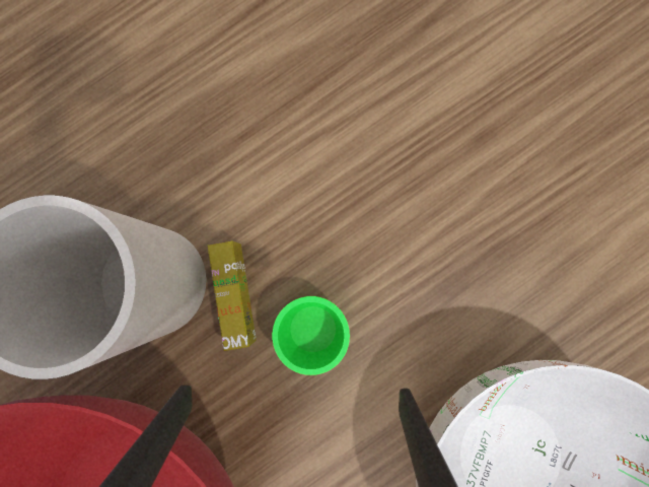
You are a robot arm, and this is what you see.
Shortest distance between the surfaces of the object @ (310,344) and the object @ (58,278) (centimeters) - 5.6 cm
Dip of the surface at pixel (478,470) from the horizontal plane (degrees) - 0°
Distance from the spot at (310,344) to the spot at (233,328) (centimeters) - 5.5 cm
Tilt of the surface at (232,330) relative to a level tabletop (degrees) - 0°
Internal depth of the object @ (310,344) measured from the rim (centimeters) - 3.1 cm
